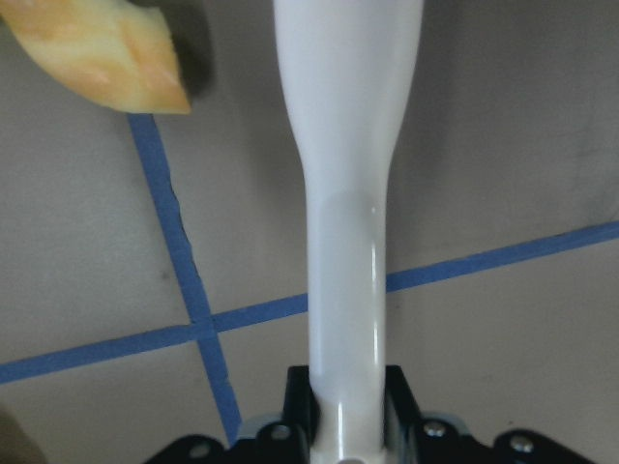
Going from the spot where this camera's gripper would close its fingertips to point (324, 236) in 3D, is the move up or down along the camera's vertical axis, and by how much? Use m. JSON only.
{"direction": "up", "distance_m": 0.058}

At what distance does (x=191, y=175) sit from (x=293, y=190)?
0.138 feet

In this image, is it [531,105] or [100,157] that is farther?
[531,105]

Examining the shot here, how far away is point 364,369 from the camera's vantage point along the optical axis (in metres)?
0.13

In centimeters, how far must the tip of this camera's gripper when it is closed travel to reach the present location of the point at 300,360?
6.4

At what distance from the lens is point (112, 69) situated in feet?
0.47

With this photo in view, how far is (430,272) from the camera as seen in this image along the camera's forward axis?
21.5 cm

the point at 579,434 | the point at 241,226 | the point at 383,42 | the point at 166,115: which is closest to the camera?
the point at 383,42

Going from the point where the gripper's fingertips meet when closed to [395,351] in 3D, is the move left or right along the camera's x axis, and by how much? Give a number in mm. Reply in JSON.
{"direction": "right", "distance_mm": 30}

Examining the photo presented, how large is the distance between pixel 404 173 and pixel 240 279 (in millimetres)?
87

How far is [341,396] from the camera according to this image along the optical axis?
5.14 inches

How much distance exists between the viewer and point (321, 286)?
5.01 inches

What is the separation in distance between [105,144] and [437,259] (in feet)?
0.50

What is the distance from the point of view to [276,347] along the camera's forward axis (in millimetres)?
216

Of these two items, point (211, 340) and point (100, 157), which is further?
point (211, 340)

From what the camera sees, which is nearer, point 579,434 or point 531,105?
point 531,105

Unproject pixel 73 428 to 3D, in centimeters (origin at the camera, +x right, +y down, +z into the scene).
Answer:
(-11.5, 9.6, 21.3)

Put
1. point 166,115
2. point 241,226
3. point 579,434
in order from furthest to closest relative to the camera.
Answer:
1. point 579,434
2. point 241,226
3. point 166,115

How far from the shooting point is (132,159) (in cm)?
17.4

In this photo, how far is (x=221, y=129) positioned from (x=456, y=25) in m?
0.10

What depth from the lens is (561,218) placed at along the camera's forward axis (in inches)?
8.57

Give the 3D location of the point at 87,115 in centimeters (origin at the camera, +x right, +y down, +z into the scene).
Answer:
(-8.5, -4.2, 16.6)

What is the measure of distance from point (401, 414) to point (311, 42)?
4.06 inches

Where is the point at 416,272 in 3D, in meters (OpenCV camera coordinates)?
(0.048, 0.021, 0.213)

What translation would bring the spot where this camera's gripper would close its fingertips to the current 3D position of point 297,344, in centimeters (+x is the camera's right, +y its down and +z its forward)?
(-2.0, -0.4, 5.8)

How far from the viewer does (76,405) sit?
0.684 feet

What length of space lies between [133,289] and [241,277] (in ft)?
0.15
